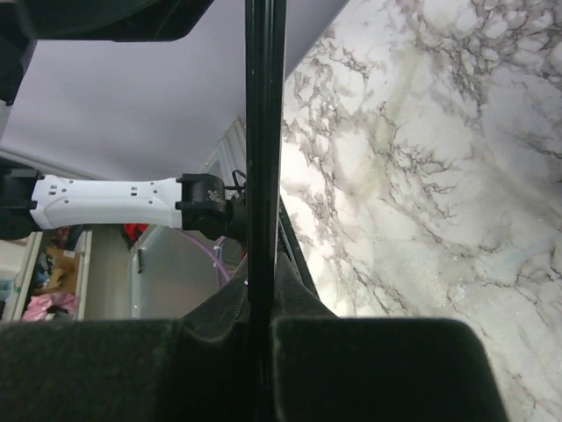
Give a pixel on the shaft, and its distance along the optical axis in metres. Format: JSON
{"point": [264, 132], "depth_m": 0.068}

